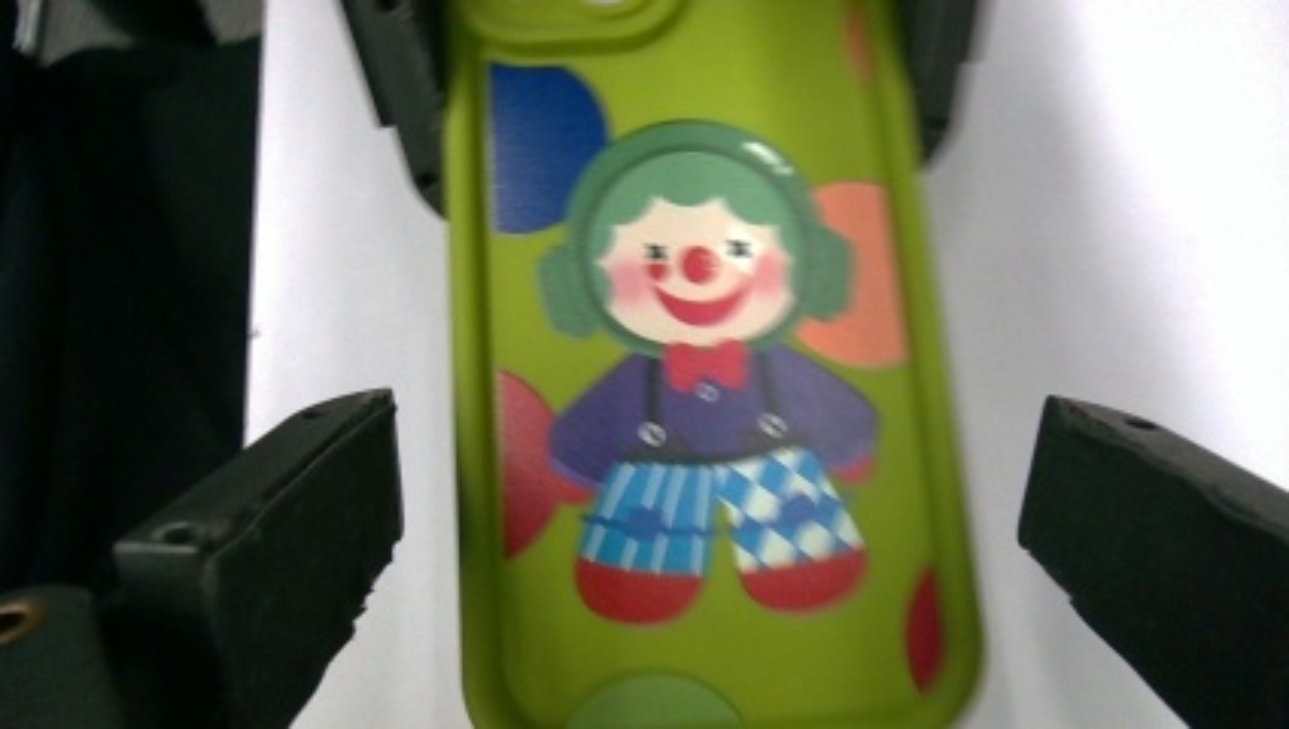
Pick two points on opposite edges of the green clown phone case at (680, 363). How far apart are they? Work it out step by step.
Actual span ~ 7.4 cm
Opposite edges: (457, 372), (940, 353)
Span in the image = sqrt((940 - 457)**2 + (372 - 353)**2) = 483 px
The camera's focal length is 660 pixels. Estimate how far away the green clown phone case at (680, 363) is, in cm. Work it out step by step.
Distance = focal length * actual span / span in the image = 660 * 7.4 / 483 = 10.1 cm
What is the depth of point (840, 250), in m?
0.106
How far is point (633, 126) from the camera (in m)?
0.109
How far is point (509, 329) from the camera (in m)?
0.103
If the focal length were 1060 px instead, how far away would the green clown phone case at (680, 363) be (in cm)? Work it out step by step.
Distance = focal length * actual span / span in the image = 1060 * 7.4 / 483 = 16.2 cm
